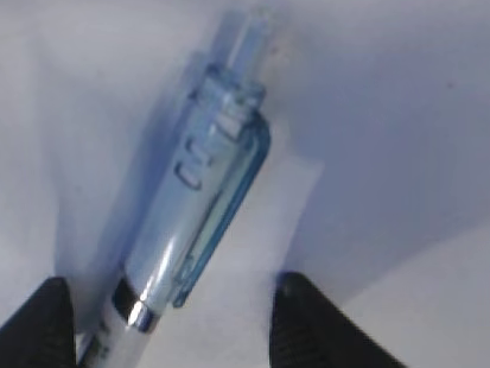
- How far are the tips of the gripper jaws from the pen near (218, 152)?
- Roughly 0.037 m.
